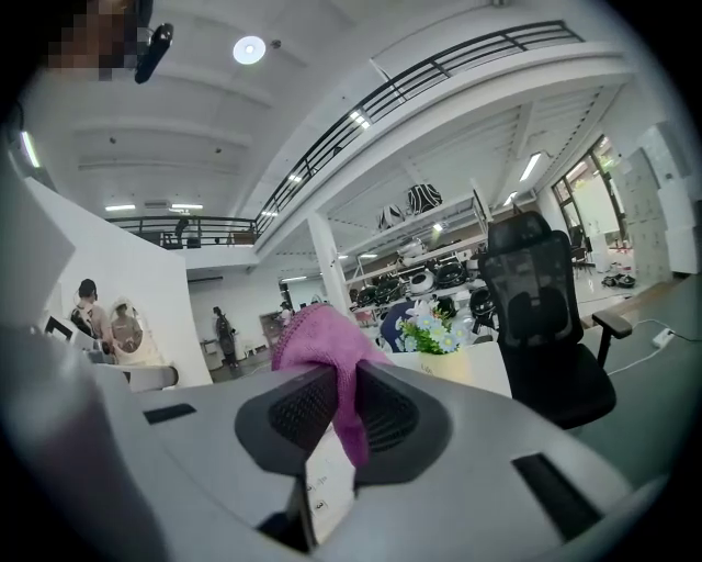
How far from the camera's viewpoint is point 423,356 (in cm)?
33.5

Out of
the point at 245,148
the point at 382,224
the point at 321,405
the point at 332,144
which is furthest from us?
the point at 245,148

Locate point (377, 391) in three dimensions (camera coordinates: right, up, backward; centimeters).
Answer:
(1.6, -6.1, -8.0)

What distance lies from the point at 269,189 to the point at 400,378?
5.315 metres

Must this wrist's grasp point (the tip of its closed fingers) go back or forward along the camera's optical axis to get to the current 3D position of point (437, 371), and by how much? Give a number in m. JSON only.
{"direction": "forward", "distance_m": 0.199}

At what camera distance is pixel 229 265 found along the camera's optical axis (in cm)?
347.9

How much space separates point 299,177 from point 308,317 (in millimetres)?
3741

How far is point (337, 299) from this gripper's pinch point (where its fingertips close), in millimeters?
2362

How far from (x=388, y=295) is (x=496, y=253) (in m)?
1.359

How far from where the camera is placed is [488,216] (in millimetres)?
1192

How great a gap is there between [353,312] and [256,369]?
2.642 metres

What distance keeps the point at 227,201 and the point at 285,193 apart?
3306 millimetres

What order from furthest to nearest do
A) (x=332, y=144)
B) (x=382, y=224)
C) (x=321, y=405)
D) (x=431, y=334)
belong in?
(x=332, y=144) > (x=382, y=224) > (x=431, y=334) > (x=321, y=405)

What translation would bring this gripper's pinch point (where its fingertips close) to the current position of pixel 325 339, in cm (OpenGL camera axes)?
(-0.8, 1.5, 0.5)

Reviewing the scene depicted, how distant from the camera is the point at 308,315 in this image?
110mm

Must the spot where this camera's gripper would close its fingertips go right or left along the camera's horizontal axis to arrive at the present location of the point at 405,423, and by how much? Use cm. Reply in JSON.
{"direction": "right", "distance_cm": 3.2}

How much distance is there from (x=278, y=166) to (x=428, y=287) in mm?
4547

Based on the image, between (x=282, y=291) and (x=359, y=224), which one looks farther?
(x=282, y=291)

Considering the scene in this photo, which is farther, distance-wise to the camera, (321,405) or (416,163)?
(416,163)

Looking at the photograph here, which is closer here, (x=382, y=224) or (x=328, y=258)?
(x=382, y=224)

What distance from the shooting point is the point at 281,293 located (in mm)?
5092

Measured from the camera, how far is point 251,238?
13.774 feet

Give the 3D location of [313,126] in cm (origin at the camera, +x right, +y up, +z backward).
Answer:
(-78.6, 339.4, -287.3)

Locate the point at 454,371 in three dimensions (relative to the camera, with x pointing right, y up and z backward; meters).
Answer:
(0.224, -0.195, -0.288)

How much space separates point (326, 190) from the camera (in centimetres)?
230.5

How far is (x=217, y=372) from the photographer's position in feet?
10.033

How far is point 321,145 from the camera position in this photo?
2566 millimetres
